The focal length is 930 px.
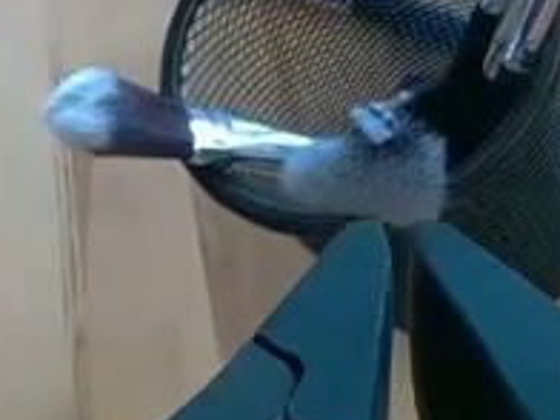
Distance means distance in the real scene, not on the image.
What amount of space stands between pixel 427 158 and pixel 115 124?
59mm

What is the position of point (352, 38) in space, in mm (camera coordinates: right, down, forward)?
(25, -58, 305)

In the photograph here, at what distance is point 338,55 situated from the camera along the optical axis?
1.000 feet

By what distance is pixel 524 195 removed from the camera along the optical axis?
197mm

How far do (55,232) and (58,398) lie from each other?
58 millimetres

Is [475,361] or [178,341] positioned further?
[178,341]

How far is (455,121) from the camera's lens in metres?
0.18

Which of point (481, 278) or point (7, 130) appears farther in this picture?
point (7, 130)

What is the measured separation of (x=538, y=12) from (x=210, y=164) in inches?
2.77

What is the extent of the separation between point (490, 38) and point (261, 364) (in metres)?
0.13

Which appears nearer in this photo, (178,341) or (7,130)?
(178,341)

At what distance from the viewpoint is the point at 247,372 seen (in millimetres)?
70

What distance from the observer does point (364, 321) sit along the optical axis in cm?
7.9

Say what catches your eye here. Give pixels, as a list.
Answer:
- black mesh cup (384,84)

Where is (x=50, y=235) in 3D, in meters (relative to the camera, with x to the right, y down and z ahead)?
(-0.080, 0.008, 0.330)

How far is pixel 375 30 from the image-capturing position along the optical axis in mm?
302

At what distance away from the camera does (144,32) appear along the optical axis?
34.7cm

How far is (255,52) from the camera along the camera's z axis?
319mm
